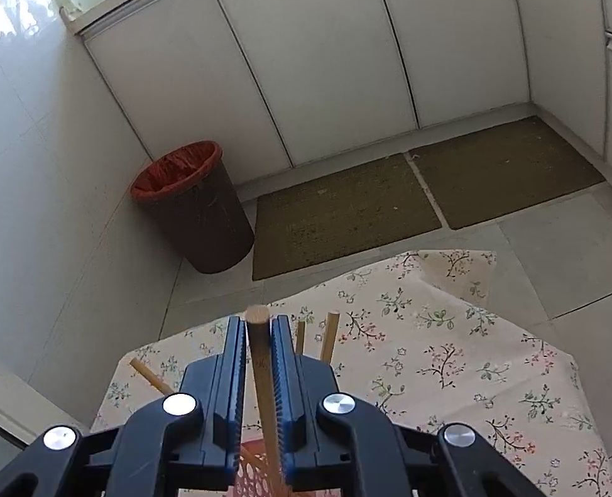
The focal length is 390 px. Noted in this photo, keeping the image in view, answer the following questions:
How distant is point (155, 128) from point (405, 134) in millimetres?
756

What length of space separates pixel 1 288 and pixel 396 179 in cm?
101.2

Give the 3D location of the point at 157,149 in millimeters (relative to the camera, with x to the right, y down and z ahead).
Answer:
(-452, -303, 1099)

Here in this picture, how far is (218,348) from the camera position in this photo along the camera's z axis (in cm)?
49.7

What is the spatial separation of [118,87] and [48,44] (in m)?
0.272

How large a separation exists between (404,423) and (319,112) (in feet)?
2.941

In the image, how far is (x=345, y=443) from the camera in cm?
6.8

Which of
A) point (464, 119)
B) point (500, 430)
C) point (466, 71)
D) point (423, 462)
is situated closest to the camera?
point (423, 462)

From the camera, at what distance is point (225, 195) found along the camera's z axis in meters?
0.973

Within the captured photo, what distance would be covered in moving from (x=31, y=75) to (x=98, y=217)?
38.0cm

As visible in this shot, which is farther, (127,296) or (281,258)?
(281,258)

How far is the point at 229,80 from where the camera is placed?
3.182 feet

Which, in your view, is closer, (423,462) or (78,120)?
(423,462)

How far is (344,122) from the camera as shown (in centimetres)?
108.0

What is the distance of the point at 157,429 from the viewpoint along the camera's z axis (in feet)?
0.207

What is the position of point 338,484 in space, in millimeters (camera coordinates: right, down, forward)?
(7, 45, 64)

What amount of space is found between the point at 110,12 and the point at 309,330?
95.4 centimetres

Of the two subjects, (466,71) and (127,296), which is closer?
(127,296)

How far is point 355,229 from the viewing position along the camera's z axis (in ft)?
3.290

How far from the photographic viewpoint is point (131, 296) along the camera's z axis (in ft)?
2.851

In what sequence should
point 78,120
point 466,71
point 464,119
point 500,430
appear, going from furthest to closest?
1. point 464,119
2. point 466,71
3. point 78,120
4. point 500,430

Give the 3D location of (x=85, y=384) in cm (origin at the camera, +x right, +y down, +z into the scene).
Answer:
(-42.4, 27.5, 63.8)

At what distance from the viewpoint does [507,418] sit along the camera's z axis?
0.317 m
